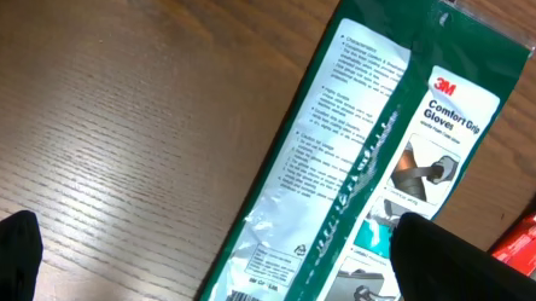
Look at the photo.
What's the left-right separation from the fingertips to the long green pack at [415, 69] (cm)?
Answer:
13cm right.
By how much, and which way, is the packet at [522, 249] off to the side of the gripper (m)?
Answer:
0.23m right.
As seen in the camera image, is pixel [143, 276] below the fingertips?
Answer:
Yes.
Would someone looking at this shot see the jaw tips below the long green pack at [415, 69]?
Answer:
Yes.
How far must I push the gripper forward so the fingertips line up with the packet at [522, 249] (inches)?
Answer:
5in.
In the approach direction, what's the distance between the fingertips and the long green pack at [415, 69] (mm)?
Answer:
164mm.
